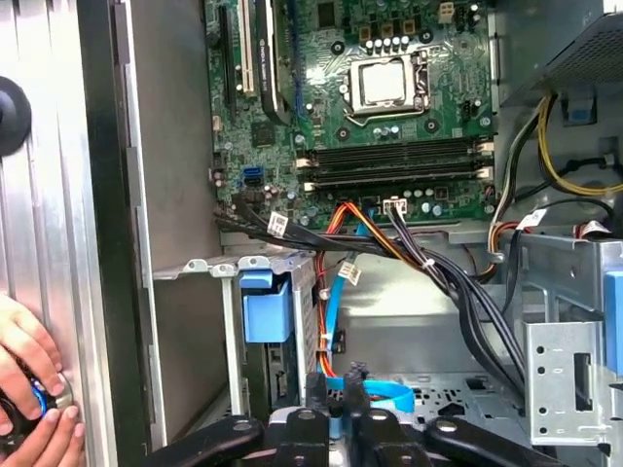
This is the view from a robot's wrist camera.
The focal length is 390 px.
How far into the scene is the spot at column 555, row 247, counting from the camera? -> The depth is 222 mm.
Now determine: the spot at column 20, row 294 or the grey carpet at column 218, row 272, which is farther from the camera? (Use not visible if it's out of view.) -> not visible
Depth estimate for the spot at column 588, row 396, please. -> About 184 mm from the camera.
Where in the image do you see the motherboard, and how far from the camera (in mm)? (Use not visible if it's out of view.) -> column 380, row 116, 331 mm
